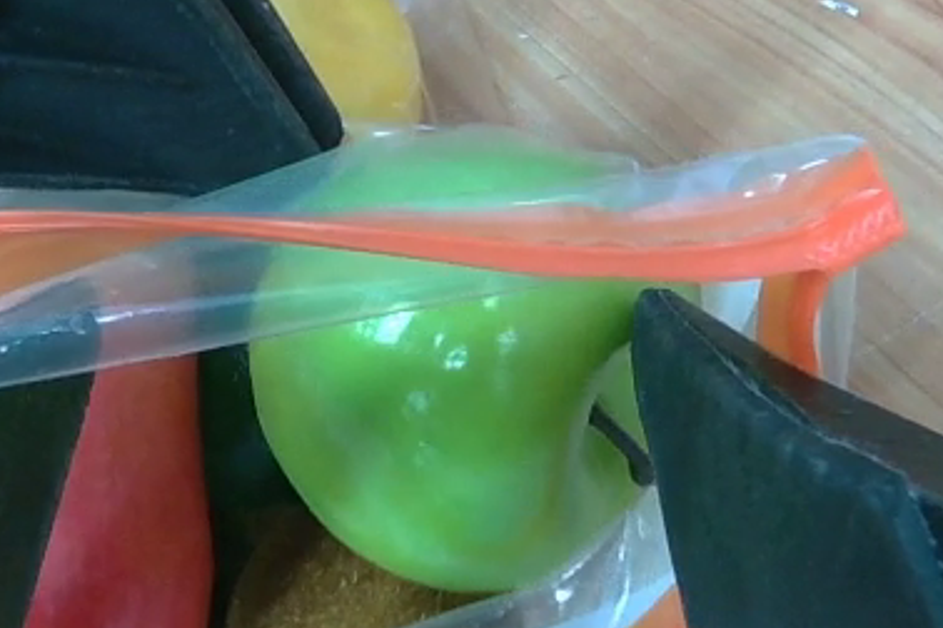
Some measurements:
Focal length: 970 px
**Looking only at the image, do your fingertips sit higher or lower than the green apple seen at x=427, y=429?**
Higher.

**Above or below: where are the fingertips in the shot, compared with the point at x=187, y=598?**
Above.

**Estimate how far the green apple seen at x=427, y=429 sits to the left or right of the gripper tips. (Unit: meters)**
0.010 m to the right.

